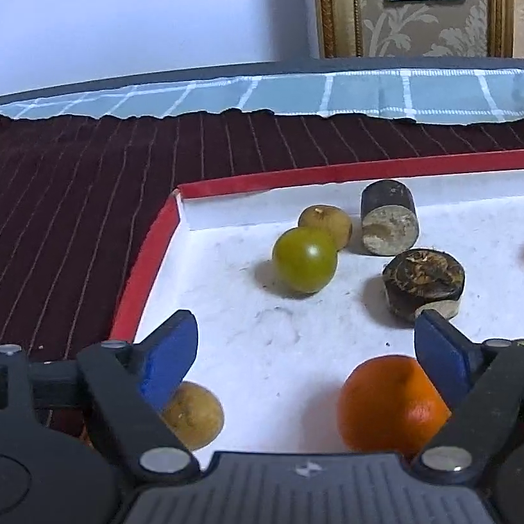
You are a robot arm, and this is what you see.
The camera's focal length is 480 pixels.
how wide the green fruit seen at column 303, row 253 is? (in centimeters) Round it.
3 centimeters

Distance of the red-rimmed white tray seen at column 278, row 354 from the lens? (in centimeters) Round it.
22 centimeters

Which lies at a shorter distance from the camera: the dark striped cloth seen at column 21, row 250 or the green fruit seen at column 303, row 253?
The green fruit

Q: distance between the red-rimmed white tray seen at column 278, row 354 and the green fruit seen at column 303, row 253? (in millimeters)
52 millimeters

